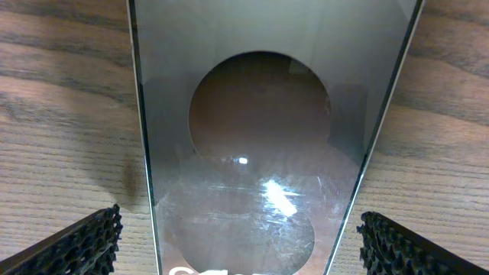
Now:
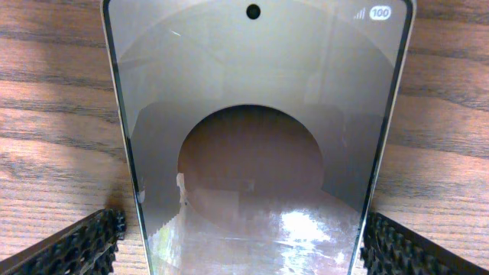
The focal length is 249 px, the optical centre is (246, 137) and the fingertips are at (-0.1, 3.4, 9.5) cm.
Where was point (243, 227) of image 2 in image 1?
[249, 176]
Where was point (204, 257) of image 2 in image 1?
[207, 206]
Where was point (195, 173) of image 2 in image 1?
[203, 120]
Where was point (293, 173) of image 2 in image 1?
[300, 125]
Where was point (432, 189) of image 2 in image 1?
[423, 149]
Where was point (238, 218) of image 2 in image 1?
[244, 167]
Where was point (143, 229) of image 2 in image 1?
[149, 179]
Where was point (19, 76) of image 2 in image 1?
[21, 7]
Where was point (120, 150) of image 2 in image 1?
[128, 96]
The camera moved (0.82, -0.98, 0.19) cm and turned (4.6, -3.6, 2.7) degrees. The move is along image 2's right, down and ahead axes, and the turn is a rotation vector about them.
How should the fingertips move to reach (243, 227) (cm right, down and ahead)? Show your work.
Same point in image 1: (249, 176)
Lens distortion: small
Corrected for the turn = (249, 176) rotated by (-4.6, 3.6, -2.7) degrees = (267, 196)
Disparity in y = 196 - 227 = -31 px
Pixels from centre = 196 - 137 = 59 px
Depth = (focal length × move down - pixels from centre × move ahead) / disparity = (249 × (-0.98) - 59 × 0.19) / (-31) = (-244.02 - 11.21) / (-31) = -255.23 / (-31) = 8.2 cm
Right of the camera = (x - centre x) × depth / focal length = (243 - 246) × 8.2 / 249 = -0.1 cm
Down from the camera = (y - centre y) × depth / focal length = (227 - 137) × 8.2 / 249 = 3.0 cm
Offset = (right, down, depth) - fingertips = (-0.1, 3.0, 8.2) - (-0.1, 3.4, 9.5) = (0.0, -0.4, -1.3) cm
If I closed now, would that point be between the fingertips? yes
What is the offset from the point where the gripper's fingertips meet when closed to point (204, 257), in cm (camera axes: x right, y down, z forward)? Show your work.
Same point in image 1: (207, 206)
Lens distortion: small
Corrected for the turn = (207, 206) rotated by (-4.6, 3.6, -2.7) degrees = (226, 229)
Disparity in y = 229 - 257 = -28 px
Pixels from centre = 229 - 137 = 92 px
Depth = (focal length × move down - pixels from centre × move ahead) / disparity = (249 × (-0.98) - 92 × 0.19) / (-28) = (-244.02 - 17.48) / (-28) = -261.5 / (-28) = 9.3 cm
Right of the camera = (x - centre x) × depth / focal length = (204 - 246) × 9.3 / 249 = -1.6 cm
Down from the camera = (y - centre y) × depth / focal length = (257 - 137) × 9.3 / 249 = 4.5 cm
Offset = (right, down, depth) - fingertips = (-1.6, 4.5, 9.3) - (-0.1, 3.4, 9.5) = (-1.5, 1.1, -0.2) cm
If I closed now, would that point be between the fingertips? yes
